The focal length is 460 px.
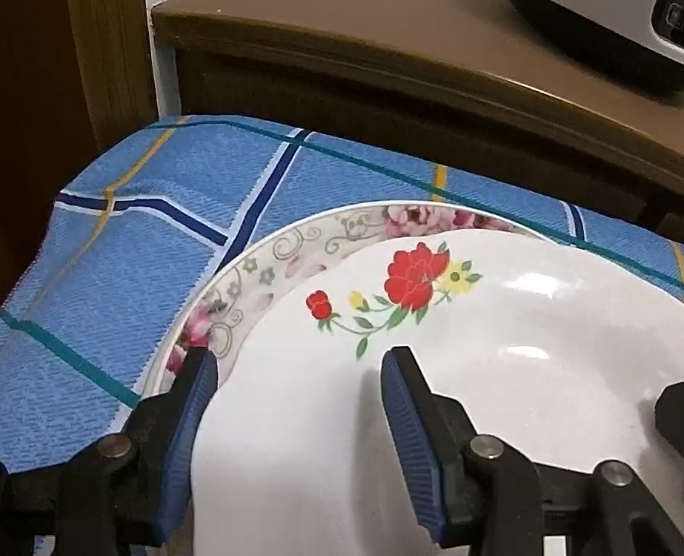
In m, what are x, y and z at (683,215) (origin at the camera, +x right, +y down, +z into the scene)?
(0.244, -0.037, 0.255)

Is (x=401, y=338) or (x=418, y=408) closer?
(x=418, y=408)

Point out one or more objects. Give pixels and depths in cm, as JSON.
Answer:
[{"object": "wooden cabinet", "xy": [440, 50], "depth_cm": 24.8}]

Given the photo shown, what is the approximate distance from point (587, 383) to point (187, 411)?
13.3 centimetres

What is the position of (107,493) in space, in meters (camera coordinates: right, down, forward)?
(-0.038, 0.037, 0.063)

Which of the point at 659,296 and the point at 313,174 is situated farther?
the point at 313,174

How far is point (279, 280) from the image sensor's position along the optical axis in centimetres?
14.9

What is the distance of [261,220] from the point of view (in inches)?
7.68

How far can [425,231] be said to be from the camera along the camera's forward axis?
0.172m

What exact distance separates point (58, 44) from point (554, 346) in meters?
0.289

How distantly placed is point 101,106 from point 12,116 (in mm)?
95

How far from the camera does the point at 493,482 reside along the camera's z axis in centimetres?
7.3

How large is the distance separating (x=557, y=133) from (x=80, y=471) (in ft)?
0.915

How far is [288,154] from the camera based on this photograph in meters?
0.227

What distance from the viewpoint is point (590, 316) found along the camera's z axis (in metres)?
0.150

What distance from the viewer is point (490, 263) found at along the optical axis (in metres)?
0.159

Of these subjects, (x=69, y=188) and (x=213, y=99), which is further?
(x=213, y=99)

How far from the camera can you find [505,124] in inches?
10.20
